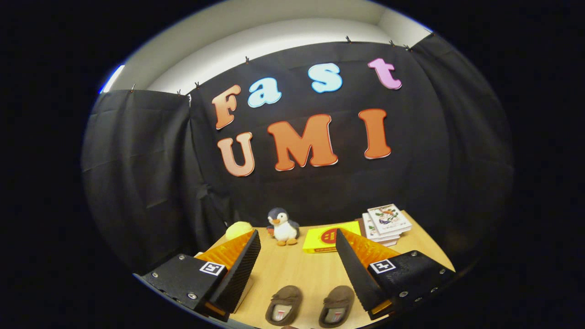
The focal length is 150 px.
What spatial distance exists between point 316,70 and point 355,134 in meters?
0.59

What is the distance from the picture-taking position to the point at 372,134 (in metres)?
0.80

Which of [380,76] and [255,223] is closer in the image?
[380,76]

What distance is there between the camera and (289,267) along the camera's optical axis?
0.54 m

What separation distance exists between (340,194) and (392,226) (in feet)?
1.35

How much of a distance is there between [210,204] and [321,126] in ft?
4.07

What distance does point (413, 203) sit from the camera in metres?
0.80

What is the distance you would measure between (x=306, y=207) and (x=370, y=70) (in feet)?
3.89

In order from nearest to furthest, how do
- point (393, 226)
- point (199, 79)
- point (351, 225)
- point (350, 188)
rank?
point (393, 226) < point (351, 225) < point (350, 188) < point (199, 79)

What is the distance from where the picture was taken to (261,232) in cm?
88.5

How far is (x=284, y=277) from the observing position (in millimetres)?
483

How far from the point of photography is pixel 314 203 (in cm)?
94.5

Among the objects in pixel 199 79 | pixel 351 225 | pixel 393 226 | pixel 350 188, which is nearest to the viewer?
pixel 393 226

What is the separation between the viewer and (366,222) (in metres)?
0.65

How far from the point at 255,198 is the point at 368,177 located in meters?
0.83

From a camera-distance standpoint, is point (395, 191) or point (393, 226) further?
point (395, 191)

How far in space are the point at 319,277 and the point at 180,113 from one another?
73.04 inches

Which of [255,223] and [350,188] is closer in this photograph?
[350,188]

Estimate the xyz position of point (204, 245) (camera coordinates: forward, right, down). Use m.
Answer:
(1.074, -0.890, 0.836)

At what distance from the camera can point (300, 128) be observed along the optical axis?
0.91 m

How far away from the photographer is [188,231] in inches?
39.59

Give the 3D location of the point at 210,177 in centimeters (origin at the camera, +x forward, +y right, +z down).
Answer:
(124.1, -80.4, 8.1)

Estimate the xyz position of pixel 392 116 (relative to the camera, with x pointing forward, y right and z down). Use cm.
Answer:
(75.5, 61.2, -39.6)
